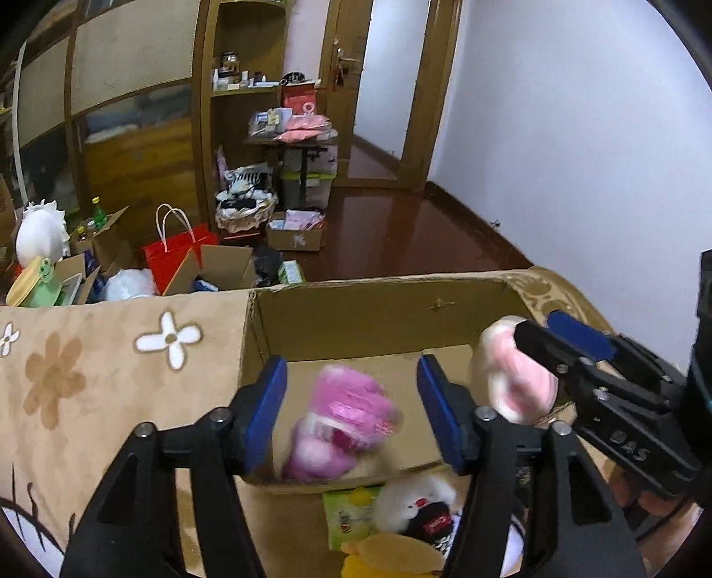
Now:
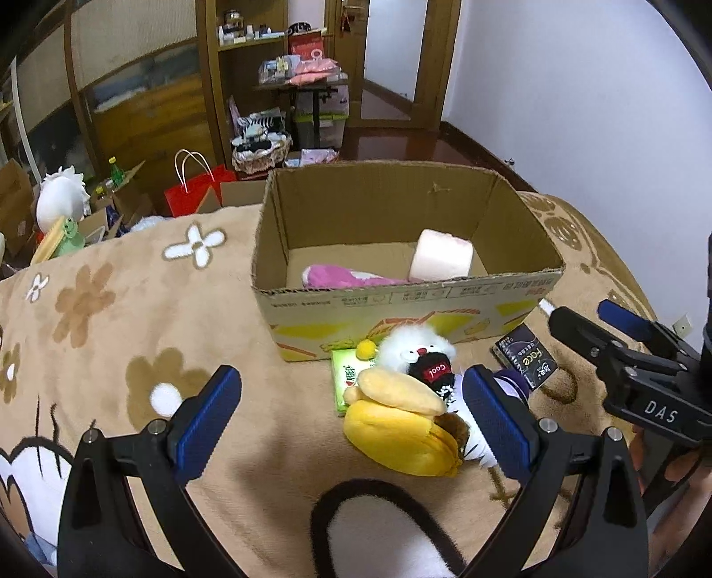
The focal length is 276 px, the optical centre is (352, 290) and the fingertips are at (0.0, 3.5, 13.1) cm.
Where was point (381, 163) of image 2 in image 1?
[379, 282]
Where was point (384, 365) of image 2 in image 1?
[382, 524]
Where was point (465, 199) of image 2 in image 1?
[468, 309]
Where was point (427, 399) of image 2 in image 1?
[428, 563]
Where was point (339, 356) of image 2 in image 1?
[330, 498]
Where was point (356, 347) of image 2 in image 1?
[349, 492]
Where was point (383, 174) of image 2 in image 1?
[380, 293]
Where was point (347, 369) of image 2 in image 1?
[341, 514]
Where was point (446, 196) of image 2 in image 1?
[448, 308]
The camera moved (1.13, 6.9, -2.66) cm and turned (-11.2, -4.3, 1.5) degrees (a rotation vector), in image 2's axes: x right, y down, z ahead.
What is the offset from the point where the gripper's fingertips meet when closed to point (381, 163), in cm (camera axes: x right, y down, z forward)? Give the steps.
In image 1: (379, 282)
Lens distortion: too large to triangulate
Depth ~ 23.9 cm
Right of the camera ~ 2.7 cm
Down from the camera ~ -12.0 cm
From the fingertips = (right, down, depth) - fingertips = (2.7, -12.0, 23.9) - (0.0, 3.5, 13.1) = (2.7, -15.5, 10.8) cm
Between the fingers? no
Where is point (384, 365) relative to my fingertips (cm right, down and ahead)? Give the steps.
In image 1: (382, 524)
Lens distortion: too large to triangulate
Depth ~ 18.6 cm
Right of the camera ~ 2.2 cm
Down from the camera ~ 5.2 cm
From the fingertips = (right, down, depth) - fingertips = (2.2, 5.2, 18.6) - (0.0, 3.5, 13.1) = (2.2, 1.7, 5.5) cm
Between the fingers? no
